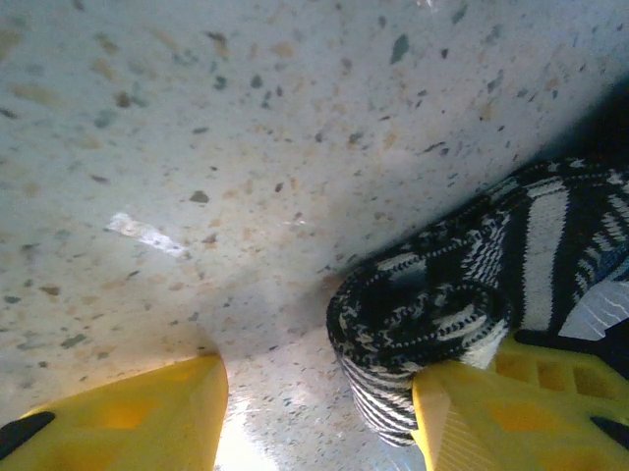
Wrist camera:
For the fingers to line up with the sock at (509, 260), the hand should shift 0.053 m right.
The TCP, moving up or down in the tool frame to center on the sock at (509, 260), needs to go 0.017 m up.
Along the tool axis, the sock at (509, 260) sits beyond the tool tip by 0.026 m.
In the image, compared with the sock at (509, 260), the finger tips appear lower.
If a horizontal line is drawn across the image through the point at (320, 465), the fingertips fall above it.
